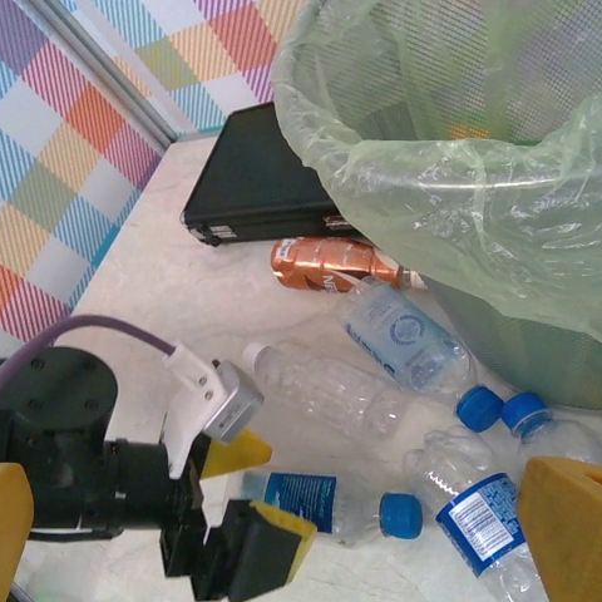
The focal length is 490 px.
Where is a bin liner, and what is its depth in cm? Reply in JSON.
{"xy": [462, 168], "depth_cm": 15.4}
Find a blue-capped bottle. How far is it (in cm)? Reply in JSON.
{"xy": [409, 344], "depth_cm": 39.4}
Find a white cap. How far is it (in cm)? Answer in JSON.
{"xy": [252, 350], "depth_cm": 49.3}
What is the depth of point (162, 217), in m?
0.804
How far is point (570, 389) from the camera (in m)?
0.318
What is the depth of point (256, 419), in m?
0.505
